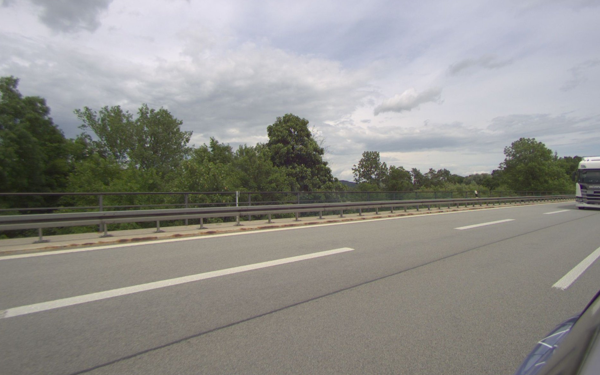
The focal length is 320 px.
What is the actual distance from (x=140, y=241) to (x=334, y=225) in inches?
248

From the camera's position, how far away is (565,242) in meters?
8.58

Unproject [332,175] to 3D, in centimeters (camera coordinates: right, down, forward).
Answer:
(323, -112, 3143)

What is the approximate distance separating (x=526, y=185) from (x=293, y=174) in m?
75.4

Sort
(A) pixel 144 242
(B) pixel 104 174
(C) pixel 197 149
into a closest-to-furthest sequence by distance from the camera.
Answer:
(A) pixel 144 242, (B) pixel 104 174, (C) pixel 197 149

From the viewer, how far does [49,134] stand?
29725 millimetres

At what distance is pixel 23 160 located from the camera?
28.5 meters

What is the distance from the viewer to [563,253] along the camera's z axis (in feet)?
23.6

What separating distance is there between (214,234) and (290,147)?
20760 millimetres

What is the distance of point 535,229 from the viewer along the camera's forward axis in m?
11.4

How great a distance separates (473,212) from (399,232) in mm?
10470

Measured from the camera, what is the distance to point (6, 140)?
2467 centimetres

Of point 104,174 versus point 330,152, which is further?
point 330,152

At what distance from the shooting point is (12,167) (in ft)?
83.2

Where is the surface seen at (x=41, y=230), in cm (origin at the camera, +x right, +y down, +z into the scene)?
(-610, 96, 737)

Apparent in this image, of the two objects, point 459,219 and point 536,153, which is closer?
point 459,219

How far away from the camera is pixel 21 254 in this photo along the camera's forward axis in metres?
6.19

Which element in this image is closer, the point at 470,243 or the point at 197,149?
the point at 470,243

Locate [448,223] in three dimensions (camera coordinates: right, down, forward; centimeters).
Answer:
(580, 136, 1253)

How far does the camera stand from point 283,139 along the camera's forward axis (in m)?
32.5

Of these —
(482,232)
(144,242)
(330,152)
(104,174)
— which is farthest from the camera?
(330,152)

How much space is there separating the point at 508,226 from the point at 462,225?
158 centimetres

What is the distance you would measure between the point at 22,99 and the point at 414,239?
112ft
